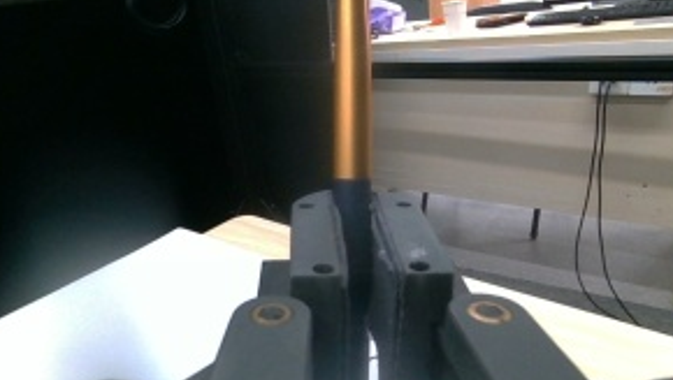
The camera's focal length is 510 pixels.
The camera's distance to the surface at column 35, row 355 comes out to 42cm.
The surface at column 511, row 98 lies at a distance from the surface at column 35, row 355 of about 131cm.
The scene depth at the surface at column 175, row 100 is 157cm.
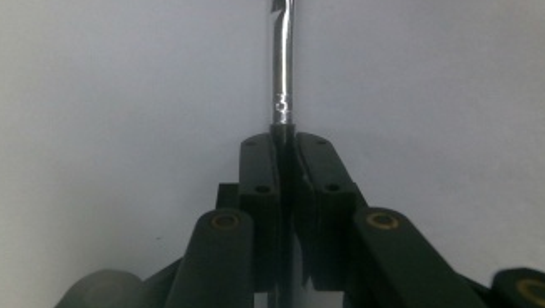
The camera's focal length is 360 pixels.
The camera's distance to the surface at column 224, row 141 comes out to 11cm.
The thin brush at column 281, row 49 lies at a distance from the surface at column 184, row 102 of about 3cm.
The scene depth at the thin brush at column 281, row 49 is 11cm.
